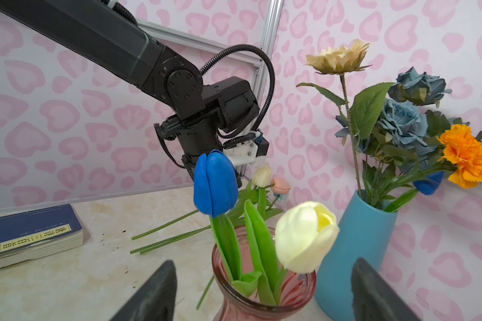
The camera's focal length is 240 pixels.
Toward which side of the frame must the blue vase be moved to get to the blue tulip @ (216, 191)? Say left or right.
left
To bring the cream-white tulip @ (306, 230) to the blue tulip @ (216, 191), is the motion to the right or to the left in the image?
left
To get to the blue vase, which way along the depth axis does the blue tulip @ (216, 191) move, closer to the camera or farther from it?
farther
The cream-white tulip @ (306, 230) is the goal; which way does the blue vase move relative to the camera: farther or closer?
closer
